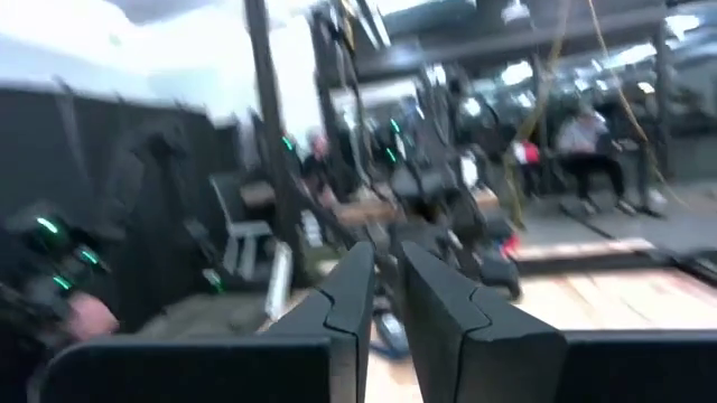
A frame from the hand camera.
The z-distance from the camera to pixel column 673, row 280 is 0.604 m.
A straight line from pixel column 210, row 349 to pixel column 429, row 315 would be 0.053 m long.
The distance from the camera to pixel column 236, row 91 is 3.630 m.
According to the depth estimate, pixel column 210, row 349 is 0.034 m from the camera.
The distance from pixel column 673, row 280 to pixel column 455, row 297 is 0.751 m.
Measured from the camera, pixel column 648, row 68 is 3.812 m away.
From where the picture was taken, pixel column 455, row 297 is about 0.070 m away.
